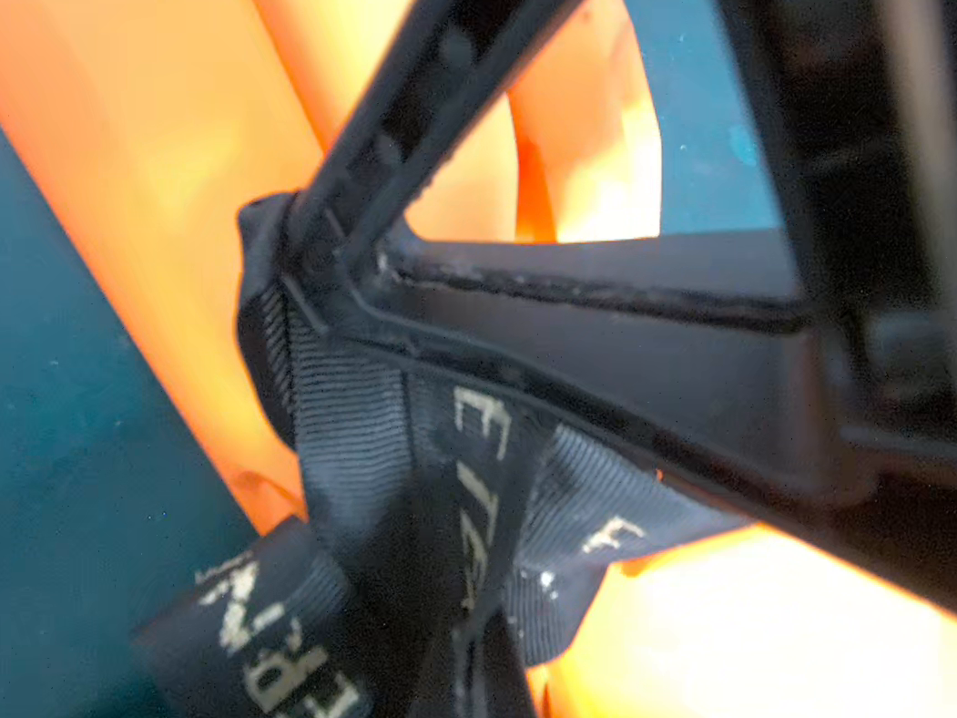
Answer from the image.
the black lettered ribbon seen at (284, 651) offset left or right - left 2.9 cm
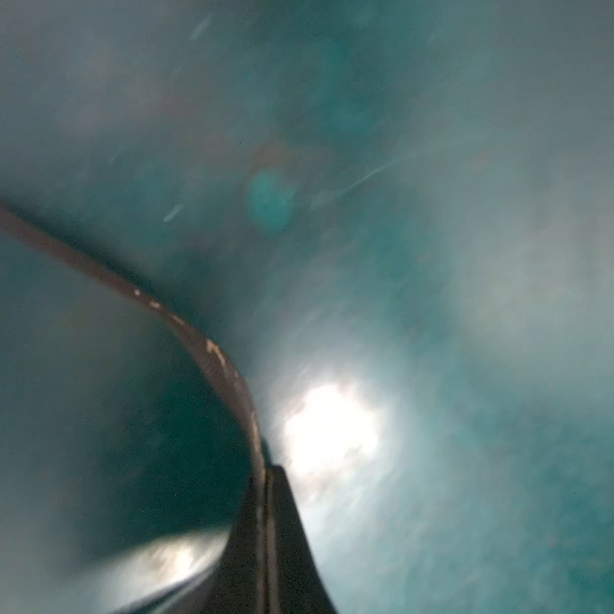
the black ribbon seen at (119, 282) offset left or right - left 3.5 cm
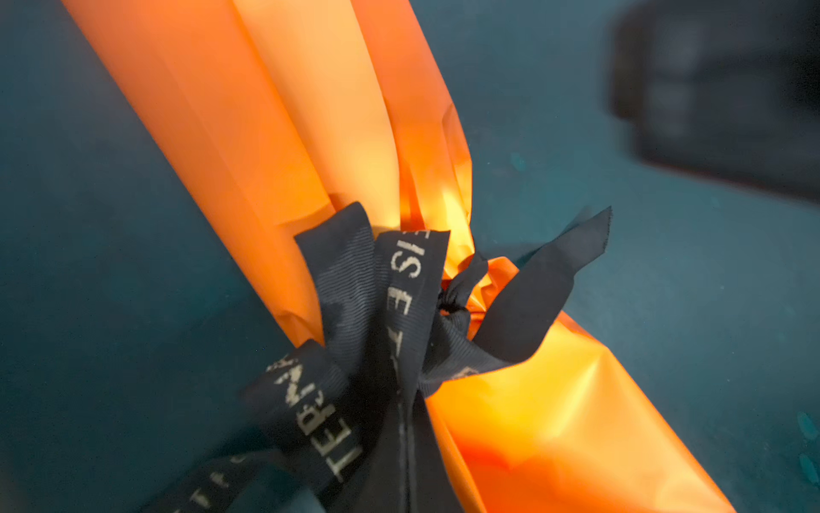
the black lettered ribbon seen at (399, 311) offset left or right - left 0.1 cm
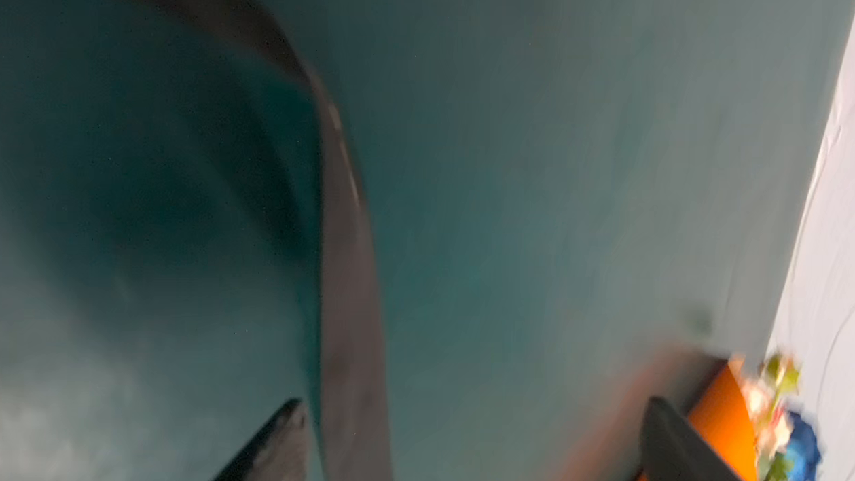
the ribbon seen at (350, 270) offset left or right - left 3.2 cm
